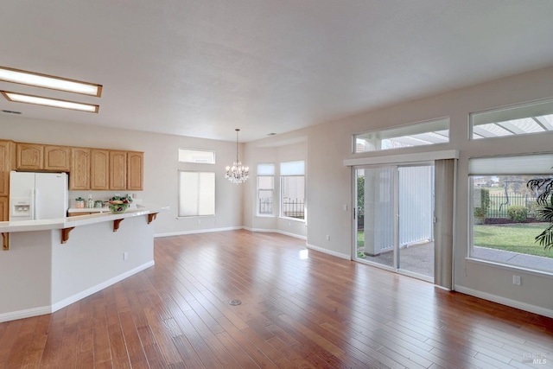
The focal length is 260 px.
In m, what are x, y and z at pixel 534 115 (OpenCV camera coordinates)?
(3.42, -0.92, 3.43)

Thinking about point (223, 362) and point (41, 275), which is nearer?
point (223, 362)

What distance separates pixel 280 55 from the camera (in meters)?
3.00

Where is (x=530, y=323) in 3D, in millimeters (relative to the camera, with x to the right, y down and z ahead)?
(3004, 1648, 3059)

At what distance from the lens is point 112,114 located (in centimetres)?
556

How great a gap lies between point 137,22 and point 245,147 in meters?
6.95

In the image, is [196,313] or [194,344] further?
[196,313]

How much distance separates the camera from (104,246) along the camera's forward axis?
410 cm

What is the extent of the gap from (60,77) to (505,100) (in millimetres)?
6203

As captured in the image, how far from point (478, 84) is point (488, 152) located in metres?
1.02

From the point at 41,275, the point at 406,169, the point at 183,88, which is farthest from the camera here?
the point at 406,169

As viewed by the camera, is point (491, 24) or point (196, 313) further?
point (196, 313)

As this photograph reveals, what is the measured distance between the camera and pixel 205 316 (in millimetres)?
3170

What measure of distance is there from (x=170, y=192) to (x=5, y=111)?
12.8 ft

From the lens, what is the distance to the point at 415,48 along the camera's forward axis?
283 centimetres

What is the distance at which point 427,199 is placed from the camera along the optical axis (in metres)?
4.59

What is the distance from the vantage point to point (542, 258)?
11.0 feet

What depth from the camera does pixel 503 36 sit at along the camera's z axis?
2590mm

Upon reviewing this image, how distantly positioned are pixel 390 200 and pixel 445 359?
3044mm

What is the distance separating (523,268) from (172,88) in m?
5.62

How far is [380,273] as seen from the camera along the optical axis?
15.9 feet

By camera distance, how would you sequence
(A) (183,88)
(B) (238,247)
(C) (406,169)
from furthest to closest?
(B) (238,247)
(C) (406,169)
(A) (183,88)

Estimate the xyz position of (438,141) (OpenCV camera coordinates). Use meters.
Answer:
(2.71, -0.72, 4.32)
